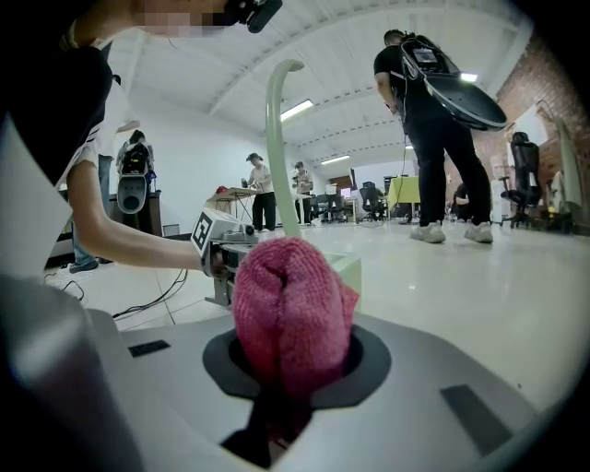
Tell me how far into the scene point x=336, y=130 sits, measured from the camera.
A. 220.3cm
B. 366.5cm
B. 366.5cm

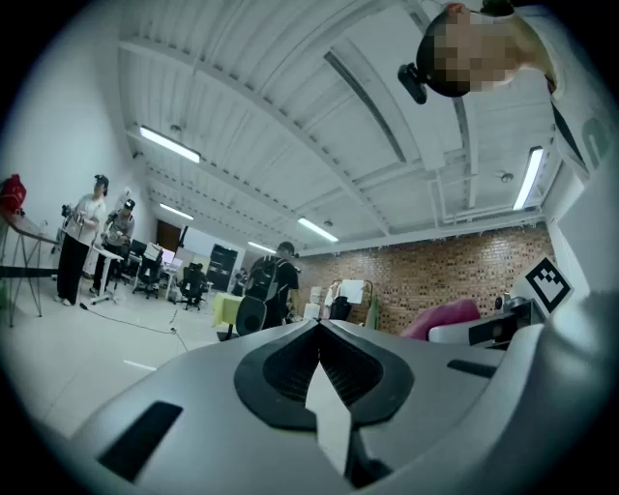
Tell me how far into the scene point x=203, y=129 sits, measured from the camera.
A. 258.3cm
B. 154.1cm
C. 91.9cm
B. 154.1cm

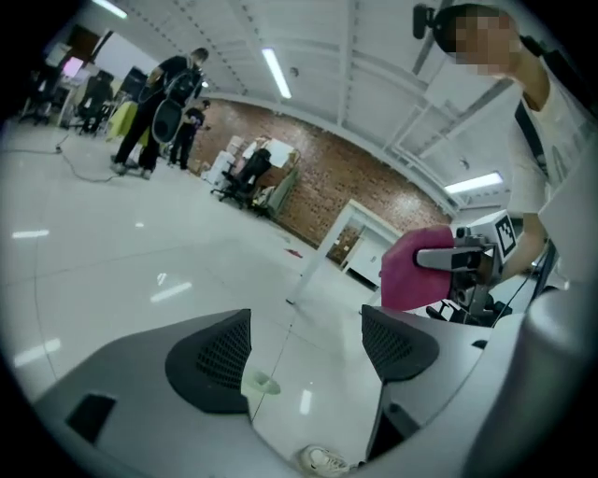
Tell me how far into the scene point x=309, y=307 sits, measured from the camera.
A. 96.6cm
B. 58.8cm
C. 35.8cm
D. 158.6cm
A. 96.6cm

